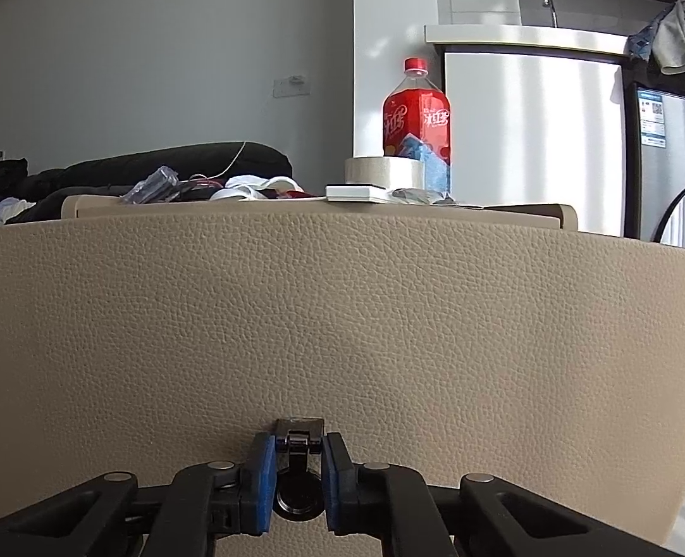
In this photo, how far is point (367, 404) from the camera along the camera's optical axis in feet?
0.52

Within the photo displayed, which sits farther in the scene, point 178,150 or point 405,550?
point 178,150

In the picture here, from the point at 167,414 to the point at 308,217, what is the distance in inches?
3.42

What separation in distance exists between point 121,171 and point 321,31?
1.03 metres

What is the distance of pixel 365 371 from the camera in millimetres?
158

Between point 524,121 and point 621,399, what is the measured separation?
101.6cm

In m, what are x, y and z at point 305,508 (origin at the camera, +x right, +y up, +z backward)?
(-0.011, -0.073, -0.137)

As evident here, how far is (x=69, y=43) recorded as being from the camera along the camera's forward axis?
2.28 metres

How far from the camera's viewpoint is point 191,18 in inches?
77.53

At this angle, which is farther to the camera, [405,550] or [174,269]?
[174,269]

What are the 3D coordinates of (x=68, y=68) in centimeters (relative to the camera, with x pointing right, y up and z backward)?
(-160.3, 133.4, -230.9)

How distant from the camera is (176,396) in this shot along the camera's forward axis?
0.517 ft

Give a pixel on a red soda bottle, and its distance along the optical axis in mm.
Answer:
(416, 124), 562 mm

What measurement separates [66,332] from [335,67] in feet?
6.06

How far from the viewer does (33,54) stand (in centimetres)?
243.3

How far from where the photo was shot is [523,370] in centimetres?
16.0

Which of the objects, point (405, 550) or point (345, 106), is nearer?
point (405, 550)

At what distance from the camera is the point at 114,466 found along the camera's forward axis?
0.16 m
